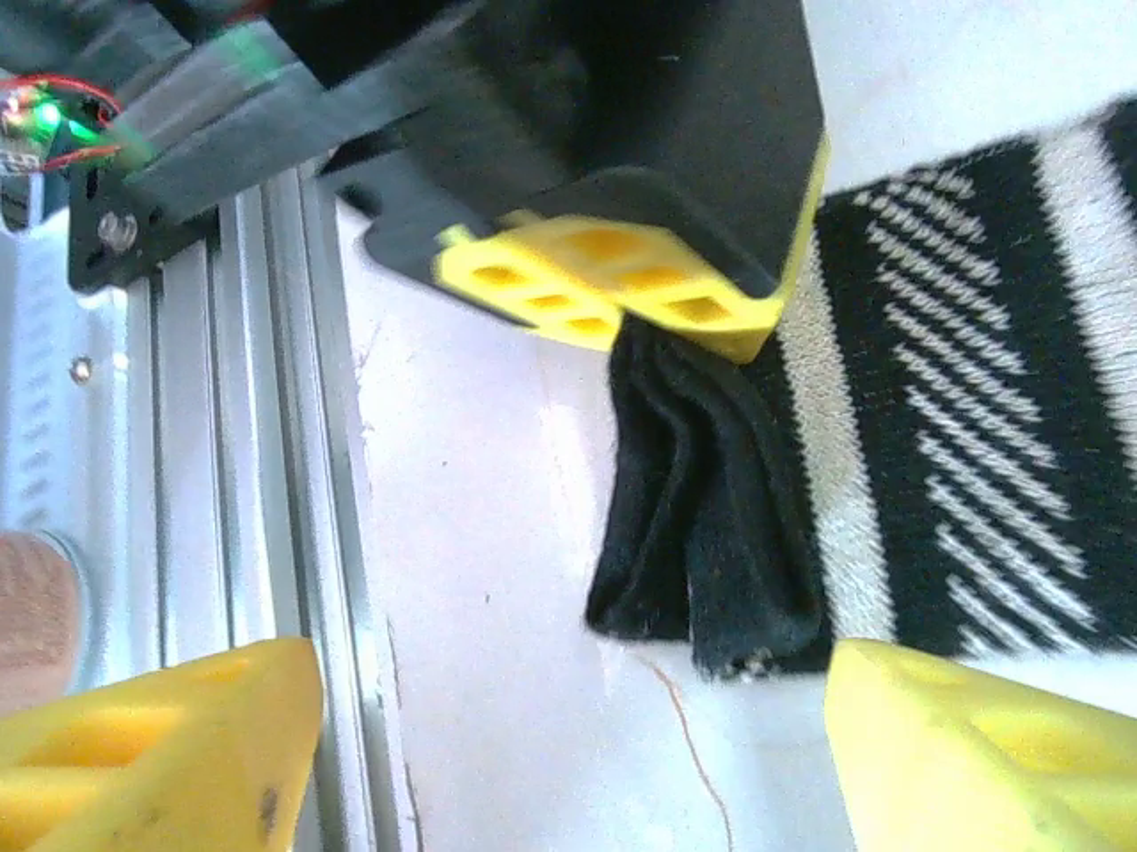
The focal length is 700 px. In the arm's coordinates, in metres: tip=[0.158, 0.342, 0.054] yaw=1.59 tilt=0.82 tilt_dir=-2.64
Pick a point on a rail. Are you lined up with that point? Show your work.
Rail: at (267, 462)
Where the gripper would land, going straight down: (672, 653)
Offset right in the picture ≈ -0.121 m
Offset up in the picture ≈ 0.045 m
Picture right, in the arm's axes = (cos(yaw), sin(yaw)) = (cos(1.59), sin(1.59)) = (-0.019, 1.000)
Picture up, in the arm's axes = (-sin(yaw), cos(yaw)) = (-1.000, -0.019)
Move = offset right * picture right + offset up * picture up = -0.121 * (-0.019, 1.000) + 0.045 * (-1.000, -0.019) = (-0.043, -0.122) m
Target = tip + move = (0.158, 0.342) + (-0.043, -0.122) = (0.115, 0.220) m
Length of the move = sqrt((-0.043)^2 + (-0.122)^2) = 0.129 m
Lined up (within 0.02 m)? 0.129 >= 0.02, so no
